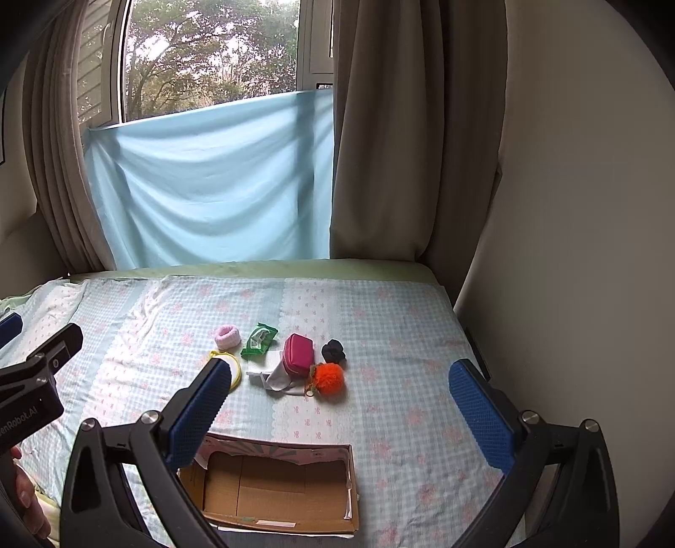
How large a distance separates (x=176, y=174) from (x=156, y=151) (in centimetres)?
15.2

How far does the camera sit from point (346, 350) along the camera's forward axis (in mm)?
664

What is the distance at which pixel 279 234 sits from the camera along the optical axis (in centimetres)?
112.6

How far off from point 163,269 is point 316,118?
856 mm

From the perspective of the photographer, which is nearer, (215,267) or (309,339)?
(309,339)

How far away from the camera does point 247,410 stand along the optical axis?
1.708ft

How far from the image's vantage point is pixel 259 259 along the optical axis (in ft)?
3.911

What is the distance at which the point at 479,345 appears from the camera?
86.2 centimetres

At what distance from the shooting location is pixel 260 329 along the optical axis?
654mm

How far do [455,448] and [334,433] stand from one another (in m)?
0.273

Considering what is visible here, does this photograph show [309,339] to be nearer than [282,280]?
Yes

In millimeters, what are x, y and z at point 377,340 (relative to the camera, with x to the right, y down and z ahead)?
(106, 141, 686)

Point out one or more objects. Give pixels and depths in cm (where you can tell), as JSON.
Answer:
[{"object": "box", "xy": [270, 523]}, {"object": "orange pom-pom", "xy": [329, 378], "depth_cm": 54.3}]

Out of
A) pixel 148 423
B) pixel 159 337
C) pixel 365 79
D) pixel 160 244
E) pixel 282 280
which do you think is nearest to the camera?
pixel 148 423

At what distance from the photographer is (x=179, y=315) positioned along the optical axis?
0.720 m

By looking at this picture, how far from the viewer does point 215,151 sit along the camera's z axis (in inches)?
33.41

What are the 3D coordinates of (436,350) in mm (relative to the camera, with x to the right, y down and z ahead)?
(269, 168, 661)

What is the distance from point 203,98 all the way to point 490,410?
1.176 metres
